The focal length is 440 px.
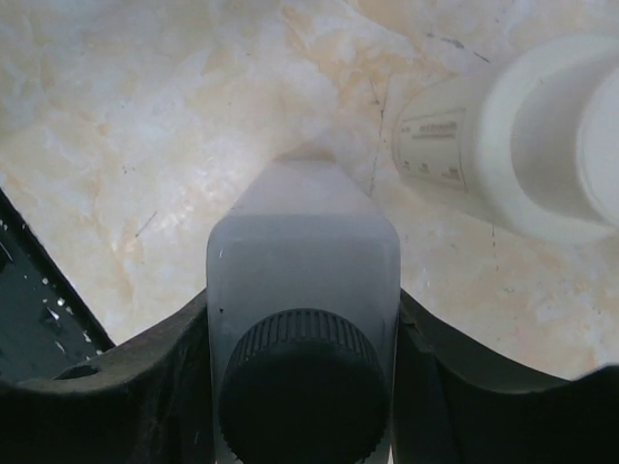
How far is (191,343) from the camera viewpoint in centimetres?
10.3

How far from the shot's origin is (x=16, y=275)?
0.858 ft

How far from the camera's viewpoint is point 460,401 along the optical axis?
6.4cm

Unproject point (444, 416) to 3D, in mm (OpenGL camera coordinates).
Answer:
(22, -31, -72)

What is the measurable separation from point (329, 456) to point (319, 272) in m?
0.039

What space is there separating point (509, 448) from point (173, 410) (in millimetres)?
66

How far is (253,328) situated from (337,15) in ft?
0.666

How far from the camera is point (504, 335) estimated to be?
28.2cm

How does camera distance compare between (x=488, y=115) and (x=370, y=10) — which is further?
(x=370, y=10)

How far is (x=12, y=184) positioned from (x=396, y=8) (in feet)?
0.785

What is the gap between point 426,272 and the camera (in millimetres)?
272

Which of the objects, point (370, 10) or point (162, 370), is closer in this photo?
point (162, 370)

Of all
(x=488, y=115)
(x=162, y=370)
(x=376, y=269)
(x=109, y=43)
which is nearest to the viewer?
(x=162, y=370)

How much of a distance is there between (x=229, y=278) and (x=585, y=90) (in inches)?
3.90

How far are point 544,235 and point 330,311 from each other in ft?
0.281

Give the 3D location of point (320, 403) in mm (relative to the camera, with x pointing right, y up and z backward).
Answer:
(2, -35, -89)

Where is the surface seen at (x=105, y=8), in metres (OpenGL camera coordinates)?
(-0.110, 0.121, -0.237)

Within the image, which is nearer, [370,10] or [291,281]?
[291,281]

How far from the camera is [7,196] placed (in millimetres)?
254

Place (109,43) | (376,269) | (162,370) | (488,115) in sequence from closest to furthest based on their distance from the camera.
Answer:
1. (162,370)
2. (376,269)
3. (488,115)
4. (109,43)

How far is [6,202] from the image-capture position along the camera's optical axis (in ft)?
0.844

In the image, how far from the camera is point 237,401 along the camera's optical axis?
0.088m

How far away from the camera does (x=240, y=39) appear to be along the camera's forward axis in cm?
24.2
